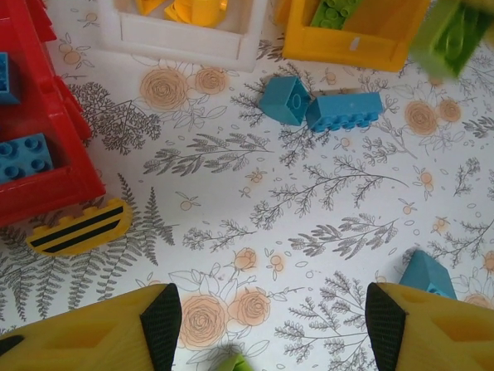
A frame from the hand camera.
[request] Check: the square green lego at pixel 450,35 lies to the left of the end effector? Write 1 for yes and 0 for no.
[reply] 0
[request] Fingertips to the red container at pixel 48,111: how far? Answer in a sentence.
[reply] The red container at pixel 48,111 is located 17.2 centimeters from the end effector's fingertips.
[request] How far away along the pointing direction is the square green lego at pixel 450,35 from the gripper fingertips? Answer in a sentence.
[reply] Looking down the gripper's axis, the fingertips are behind the square green lego at pixel 450,35 by 12.7 centimeters.
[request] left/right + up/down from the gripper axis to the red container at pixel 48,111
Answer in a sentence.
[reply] To center the red container at pixel 48,111 on the tool axis, the gripper moves 12.8 centimeters to the left and 2.8 centimeters up.
